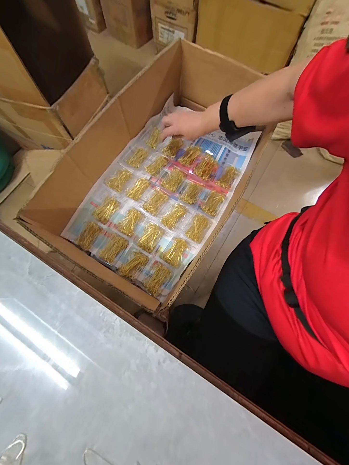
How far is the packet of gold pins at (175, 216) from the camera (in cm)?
49.7
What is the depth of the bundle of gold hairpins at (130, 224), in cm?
49.5
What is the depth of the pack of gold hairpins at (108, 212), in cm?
50.9
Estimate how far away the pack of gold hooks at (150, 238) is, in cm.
48.1
